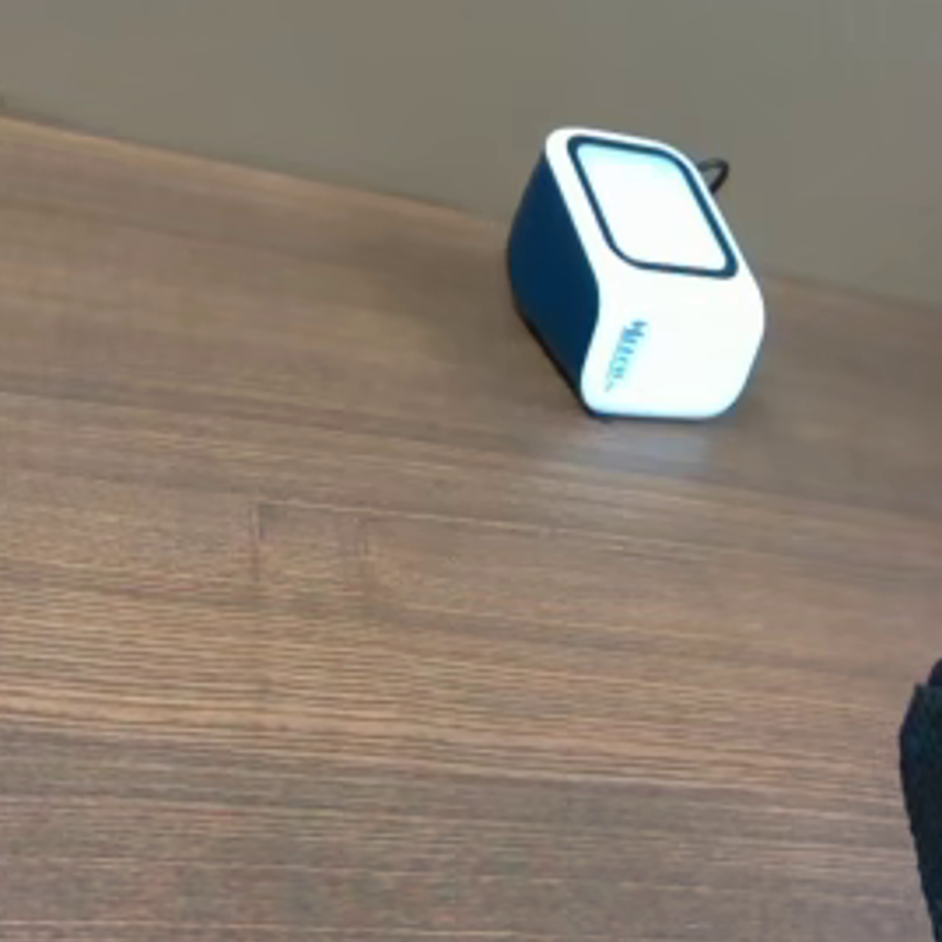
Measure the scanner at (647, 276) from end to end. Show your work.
Actual size ≈ 11.2 cm
Edges: (509, 276), (754, 276)
Size in the image = 754 - 509 = 245 px
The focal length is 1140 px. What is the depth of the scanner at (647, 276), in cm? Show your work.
Depth = focal length × actual size / size in the image = 1140 × 11.2 / 245 = 52.1 cm
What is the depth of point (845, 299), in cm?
70.2
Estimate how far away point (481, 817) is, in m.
0.30
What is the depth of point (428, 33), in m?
0.60
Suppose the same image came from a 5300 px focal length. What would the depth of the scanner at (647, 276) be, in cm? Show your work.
Depth = focal length × actual size / size in the image = 5300 × 11.2 / 245 = 242.3 cm
